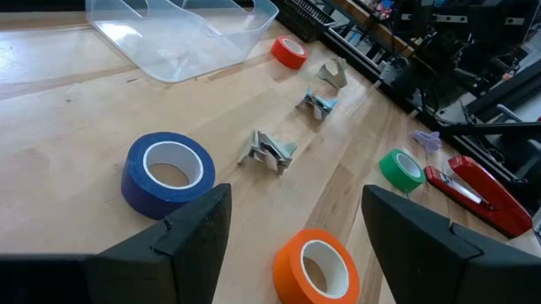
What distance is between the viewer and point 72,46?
0.266 m

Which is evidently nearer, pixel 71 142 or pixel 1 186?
pixel 1 186

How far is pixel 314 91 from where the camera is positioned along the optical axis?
1.585ft

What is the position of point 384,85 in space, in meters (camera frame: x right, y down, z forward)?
(0.275, -0.162, 0.690)

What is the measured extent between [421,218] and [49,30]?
13.27 inches

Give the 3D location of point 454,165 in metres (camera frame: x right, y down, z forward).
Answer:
(0.308, 0.023, 0.473)

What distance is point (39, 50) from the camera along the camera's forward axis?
242 millimetres

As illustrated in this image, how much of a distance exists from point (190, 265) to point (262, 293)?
0.152 m

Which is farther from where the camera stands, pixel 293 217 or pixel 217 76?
pixel 217 76

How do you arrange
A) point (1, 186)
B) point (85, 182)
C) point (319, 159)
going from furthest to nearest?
point (319, 159), point (85, 182), point (1, 186)

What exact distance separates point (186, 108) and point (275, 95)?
150mm

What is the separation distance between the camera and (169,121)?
0.266 m

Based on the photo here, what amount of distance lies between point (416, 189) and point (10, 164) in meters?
0.460

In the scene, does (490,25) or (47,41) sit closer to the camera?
(47,41)

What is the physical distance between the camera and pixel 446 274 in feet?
0.206

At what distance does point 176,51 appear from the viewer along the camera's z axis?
0.276 metres

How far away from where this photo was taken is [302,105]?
426 mm

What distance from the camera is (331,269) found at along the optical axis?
0.751 feet

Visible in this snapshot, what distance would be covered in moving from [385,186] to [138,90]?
0.325m

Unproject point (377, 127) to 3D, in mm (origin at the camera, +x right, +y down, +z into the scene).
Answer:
(193, -44, 517)

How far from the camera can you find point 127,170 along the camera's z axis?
0.610 feet

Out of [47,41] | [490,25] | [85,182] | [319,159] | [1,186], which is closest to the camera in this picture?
[1,186]

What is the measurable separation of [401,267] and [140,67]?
30.0cm
